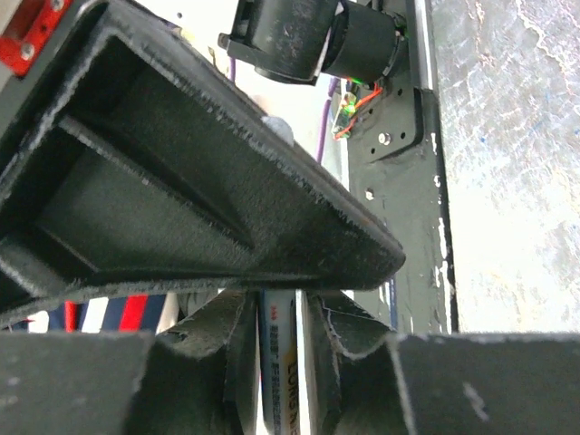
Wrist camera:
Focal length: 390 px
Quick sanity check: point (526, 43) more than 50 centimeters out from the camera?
nope
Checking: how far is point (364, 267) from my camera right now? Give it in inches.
3.8 inches
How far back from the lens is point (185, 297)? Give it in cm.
99.0 centimeters
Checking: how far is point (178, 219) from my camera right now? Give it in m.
0.094 meters
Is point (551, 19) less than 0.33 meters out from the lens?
yep
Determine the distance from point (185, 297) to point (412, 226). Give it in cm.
78.5 centimeters
